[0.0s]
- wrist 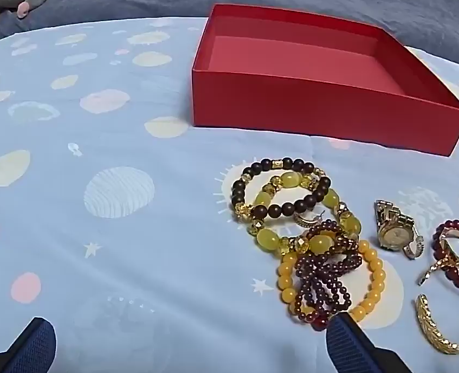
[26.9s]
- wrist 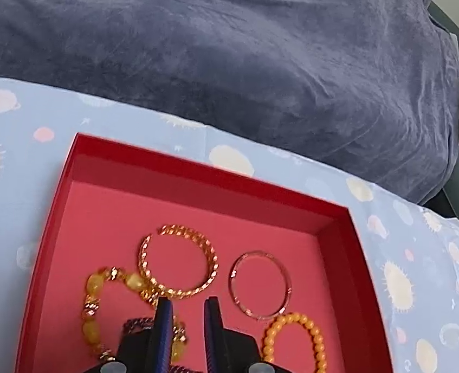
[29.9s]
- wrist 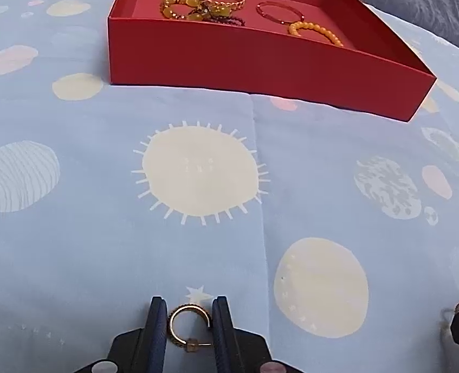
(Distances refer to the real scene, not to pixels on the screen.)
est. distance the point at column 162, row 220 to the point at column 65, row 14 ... 25 centimetres
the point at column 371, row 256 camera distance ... 16 centimetres
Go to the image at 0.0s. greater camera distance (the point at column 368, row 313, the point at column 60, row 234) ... the point at column 60, row 234
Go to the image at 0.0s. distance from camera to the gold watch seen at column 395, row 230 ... 18 centimetres
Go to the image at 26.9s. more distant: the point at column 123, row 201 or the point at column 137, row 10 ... the point at column 137, row 10
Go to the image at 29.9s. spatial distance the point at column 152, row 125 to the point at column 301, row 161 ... 9 centimetres
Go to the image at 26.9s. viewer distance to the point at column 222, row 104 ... 77 centimetres
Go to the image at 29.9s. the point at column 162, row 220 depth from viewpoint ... 15 centimetres
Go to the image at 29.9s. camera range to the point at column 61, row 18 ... 26 centimetres
